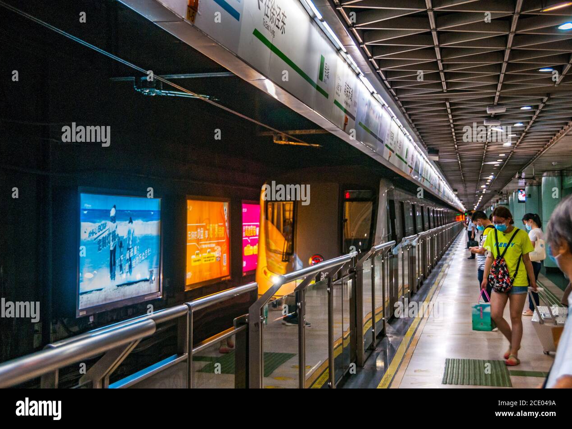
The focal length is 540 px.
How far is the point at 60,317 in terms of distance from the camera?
5722mm

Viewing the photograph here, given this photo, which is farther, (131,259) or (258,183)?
(258,183)

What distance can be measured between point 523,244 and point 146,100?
524 centimetres

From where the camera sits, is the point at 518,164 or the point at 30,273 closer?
the point at 30,273

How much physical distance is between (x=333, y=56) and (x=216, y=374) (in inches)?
183

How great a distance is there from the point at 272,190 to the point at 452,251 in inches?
653

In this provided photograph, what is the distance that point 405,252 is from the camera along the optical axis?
9173 mm

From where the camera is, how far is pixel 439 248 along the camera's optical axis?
18424 millimetres

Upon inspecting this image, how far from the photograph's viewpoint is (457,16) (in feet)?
18.5

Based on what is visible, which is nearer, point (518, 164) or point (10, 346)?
point (10, 346)

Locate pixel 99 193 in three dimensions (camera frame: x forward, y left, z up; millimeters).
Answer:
(6218, 2139, 238)

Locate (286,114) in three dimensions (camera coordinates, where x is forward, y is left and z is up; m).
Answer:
(8.21, 0.00, 1.52)

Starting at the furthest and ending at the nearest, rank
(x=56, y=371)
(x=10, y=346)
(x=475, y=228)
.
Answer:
1. (x=475, y=228)
2. (x=10, y=346)
3. (x=56, y=371)

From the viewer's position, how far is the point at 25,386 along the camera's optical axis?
5.67ft

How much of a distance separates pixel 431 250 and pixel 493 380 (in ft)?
33.1

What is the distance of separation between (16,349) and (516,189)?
3076 centimetres

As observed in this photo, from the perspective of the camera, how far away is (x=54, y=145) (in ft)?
18.9

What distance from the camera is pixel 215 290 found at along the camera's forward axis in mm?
9789

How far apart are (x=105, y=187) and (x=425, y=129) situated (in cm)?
834

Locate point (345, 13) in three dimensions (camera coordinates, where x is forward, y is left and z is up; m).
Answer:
(5.34, -0.59, 1.98)

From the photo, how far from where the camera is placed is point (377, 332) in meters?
6.96

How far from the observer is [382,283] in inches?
285

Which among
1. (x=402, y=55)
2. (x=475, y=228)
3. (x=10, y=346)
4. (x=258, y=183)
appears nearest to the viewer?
(x=10, y=346)
